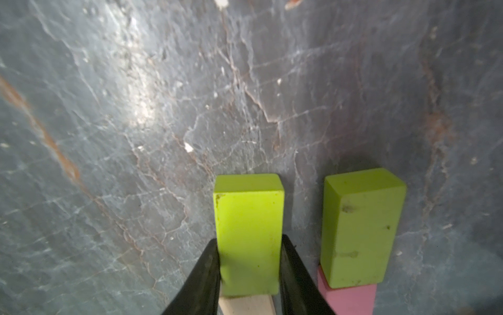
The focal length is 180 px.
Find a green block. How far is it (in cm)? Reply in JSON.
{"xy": [249, 210], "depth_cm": 7.5}
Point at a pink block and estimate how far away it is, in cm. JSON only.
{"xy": [348, 298], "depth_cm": 10.2}
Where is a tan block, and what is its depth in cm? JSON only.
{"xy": [246, 303], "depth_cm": 10.0}
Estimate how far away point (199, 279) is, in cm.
6.7
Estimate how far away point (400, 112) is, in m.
0.08
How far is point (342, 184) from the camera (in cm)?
8.0
